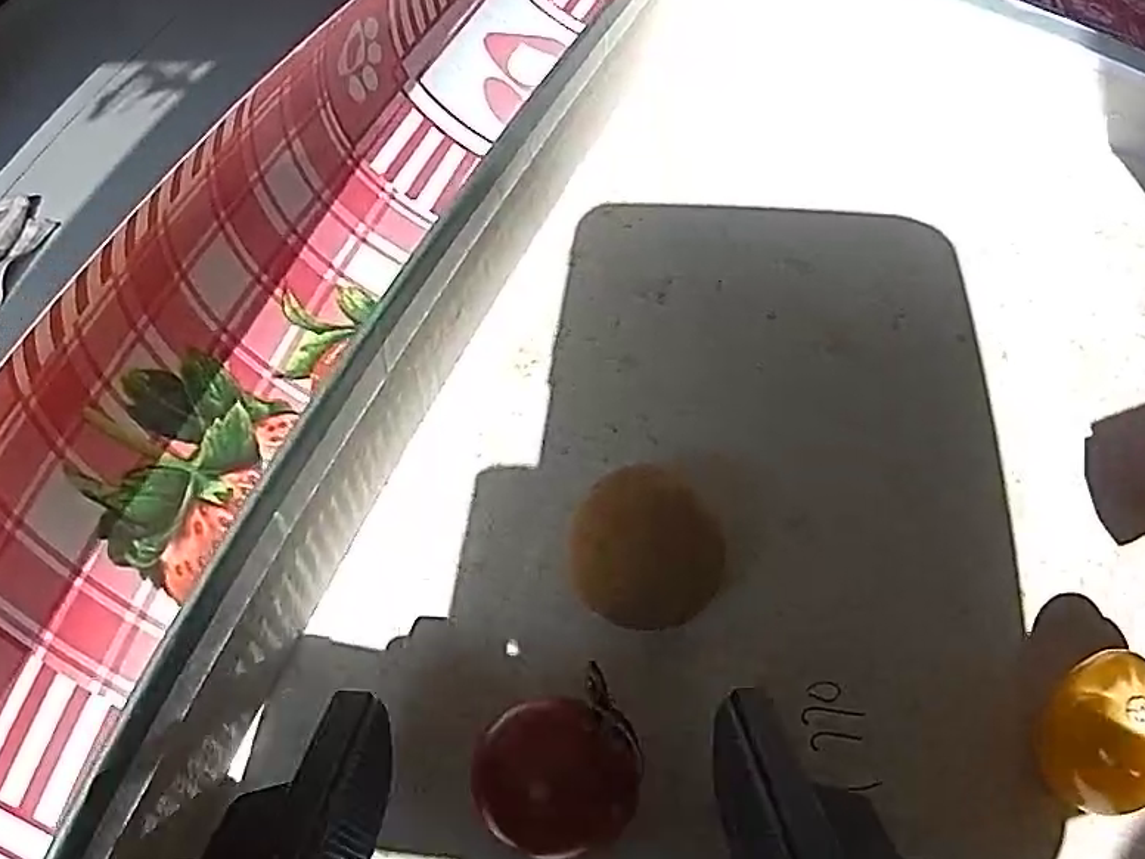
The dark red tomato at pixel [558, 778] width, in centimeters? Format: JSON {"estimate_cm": 2.3}
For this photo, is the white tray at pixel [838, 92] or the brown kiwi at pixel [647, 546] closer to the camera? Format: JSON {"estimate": "brown kiwi"}
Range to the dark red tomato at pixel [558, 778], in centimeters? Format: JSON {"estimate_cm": 11.3}
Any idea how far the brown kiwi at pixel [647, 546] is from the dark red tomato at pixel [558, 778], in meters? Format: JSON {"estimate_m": 0.037}
